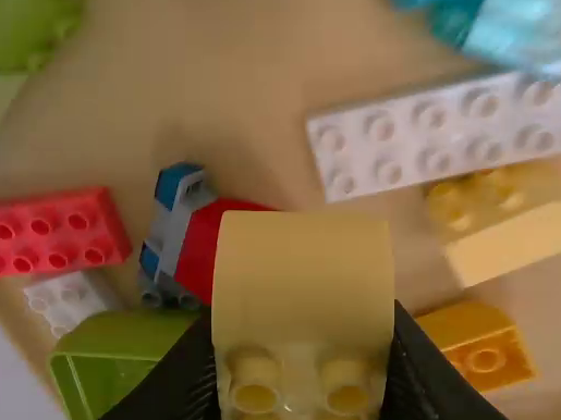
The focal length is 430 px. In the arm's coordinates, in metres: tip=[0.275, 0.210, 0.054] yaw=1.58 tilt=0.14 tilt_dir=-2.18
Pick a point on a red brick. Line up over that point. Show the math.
Red brick: pixel (44, 233)
Where the gripper would land: (301, 326)
Gap right in the image ≈ -0.113 m
Gap up in the image ≈ -0.020 m (measured parallel to the ground, though from here the point appears above the landing spot)
Image right, in the arm's axes = (cos(yaw), sin(yaw)) = (cos(1.58), sin(1.58)) = (-0.009, 1.000)
Image up, in the arm's axes = (-sin(yaw), cos(yaw)) = (-1.000, -0.009)
Move = gap right × image right + gap up × image up = -0.113 × (-0.009, 1.000) + (-0.020) × (-1.000, -0.009) = (0.021, -0.113) m
Goal = tip + move = (0.275, 0.210) + (0.021, -0.113) = (0.296, 0.097) m
Length of the move = √(0.021² + (-0.113)²) = 0.115 m
Already lined up (within 0.02 m)? 0.115 ≥ 0.02, so no
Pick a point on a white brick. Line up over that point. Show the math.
White brick: pixel (464, 126)
Where the gripper would land: (301, 326)
Gap right in the image ≈ 0.048 m
Gap up in the image ≈ 0.028 m
Image right, in the arm's axes = (cos(yaw), sin(yaw)) = (cos(1.58), sin(1.58)) = (-0.009, 1.000)
Image up, in the arm's axes = (-sin(yaw), cos(yaw)) = (-1.000, -0.009)
Move = gap right × image right + gap up × image up = 0.048 × (-0.009, 1.000) + 0.028 × (-1.000, -0.009) = (-0.028, 0.048) m
Goal = tip + move = (0.275, 0.210) + (-0.028, 0.048) = (0.247, 0.258) m
Length of the move = √((-0.028)² + 0.048²) = 0.056 m
Already lined up (within 0.02 m)? 0.056 ≥ 0.02, so no
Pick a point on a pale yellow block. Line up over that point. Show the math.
Pale yellow block: pixel (302, 284)
Where the gripper would land: (301, 326)
Gap right in the image ≈ 0.001 m
Gap up in the image ≈ 0.019 m
Image right, in the arm's axes = (cos(yaw), sin(yaw)) = (cos(1.58), sin(1.58)) = (-0.009, 1.000)
Image up, in the arm's axes = (-sin(yaw), cos(yaw)) = (-1.000, -0.009)
Move = gap right × image right + gap up × image up = 0.001 × (-0.009, 1.000) + 0.019 × (-1.000, -0.009) = (-0.019, 0.001) m
Goal = tip + move = (0.275, 0.210) + (-0.019, 0.001) = (0.256, 0.211) m
Length of the move = √((-0.019)² + 0.001²) = 0.019 m
Already lined up (within 0.02 m)? 0.019 < 0.02, so yes
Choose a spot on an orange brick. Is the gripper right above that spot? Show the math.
Orange brick: pixel (482, 345)
Where the gripper would land: (301, 326)
Gap right in the image ≈ 0.066 m
Gap up in the image ≈ -0.064 m
Image right, in the arm's axes = (cos(yaw), sin(yaw)) = (cos(1.58), sin(1.58)) = (-0.009, 1.000)
Image up, in the arm's axes = (-sin(yaw), cos(yaw)) = (-1.000, -0.009)
Move = gap right × image right + gap up × image up = 0.066 × (-0.009, 1.000) + (-0.064) × (-1.000, -0.009) = (0.063, 0.067) m
Goal = tip + move = (0.275, 0.210) + (0.063, 0.067) = (0.338, 0.277) m
Length of the move = √(0.063² + 0.067²) = 0.092 m
Lined up (within 0.02 m)? 0.092 ≥ 0.02, so no
